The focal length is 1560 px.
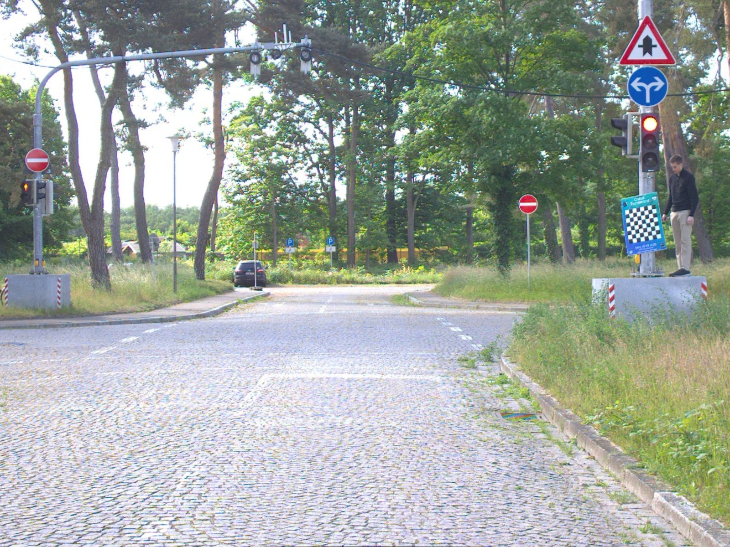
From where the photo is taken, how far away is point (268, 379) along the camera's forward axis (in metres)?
19.2

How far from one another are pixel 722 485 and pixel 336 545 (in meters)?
2.81

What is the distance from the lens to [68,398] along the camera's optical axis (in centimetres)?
1766

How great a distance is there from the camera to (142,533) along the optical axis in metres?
8.60

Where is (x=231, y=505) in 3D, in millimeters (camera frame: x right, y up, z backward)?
(-817, -1414, -9588)

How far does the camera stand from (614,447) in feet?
41.0

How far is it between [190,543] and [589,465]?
15.8 feet

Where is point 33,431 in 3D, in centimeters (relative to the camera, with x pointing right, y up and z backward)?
(-300, -142, -1416)

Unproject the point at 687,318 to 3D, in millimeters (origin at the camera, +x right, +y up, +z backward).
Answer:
(4299, -595, -20833)

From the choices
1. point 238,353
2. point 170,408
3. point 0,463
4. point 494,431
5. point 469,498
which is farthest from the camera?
point 238,353

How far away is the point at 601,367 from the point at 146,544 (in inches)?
392

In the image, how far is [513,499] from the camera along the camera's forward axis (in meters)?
10.1

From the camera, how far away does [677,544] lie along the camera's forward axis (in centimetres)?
885

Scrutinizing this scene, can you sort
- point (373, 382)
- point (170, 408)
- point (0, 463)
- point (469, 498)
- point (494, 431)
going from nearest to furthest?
point (469, 498) < point (0, 463) < point (494, 431) < point (170, 408) < point (373, 382)

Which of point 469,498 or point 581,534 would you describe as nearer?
point 581,534

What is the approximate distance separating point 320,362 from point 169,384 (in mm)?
3513

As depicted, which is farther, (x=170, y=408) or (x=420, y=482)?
(x=170, y=408)

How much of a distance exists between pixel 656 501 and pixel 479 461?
1904mm

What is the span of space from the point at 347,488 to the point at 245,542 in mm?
2064

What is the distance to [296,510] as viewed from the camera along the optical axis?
9.51 metres

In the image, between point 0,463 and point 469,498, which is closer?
point 469,498

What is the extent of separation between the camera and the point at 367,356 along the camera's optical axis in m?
23.7

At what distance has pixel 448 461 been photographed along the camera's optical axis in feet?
38.7
